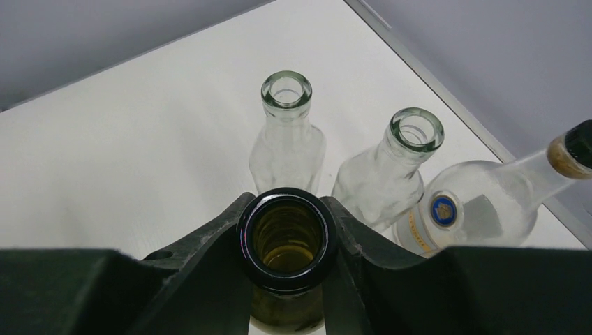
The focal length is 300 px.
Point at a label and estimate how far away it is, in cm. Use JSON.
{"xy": [442, 212], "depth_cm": 26.2}
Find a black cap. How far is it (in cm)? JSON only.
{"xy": [578, 136], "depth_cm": 16.7}
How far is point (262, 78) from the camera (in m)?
0.50
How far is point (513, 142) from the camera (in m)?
0.45
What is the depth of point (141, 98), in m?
0.48
